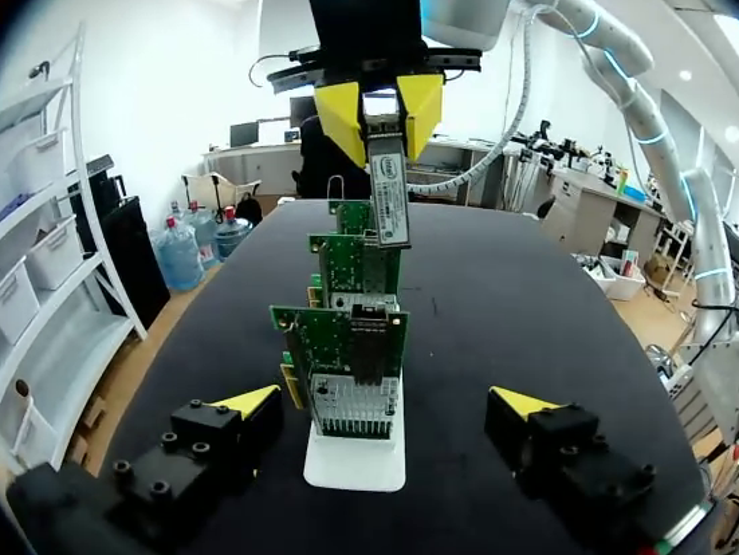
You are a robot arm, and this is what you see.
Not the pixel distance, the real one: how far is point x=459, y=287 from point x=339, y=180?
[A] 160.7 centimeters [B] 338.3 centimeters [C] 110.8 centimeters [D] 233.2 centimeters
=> A
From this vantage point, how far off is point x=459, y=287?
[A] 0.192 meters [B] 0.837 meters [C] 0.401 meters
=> C
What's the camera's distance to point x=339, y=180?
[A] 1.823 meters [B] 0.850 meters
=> A
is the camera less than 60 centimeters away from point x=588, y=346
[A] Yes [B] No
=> A
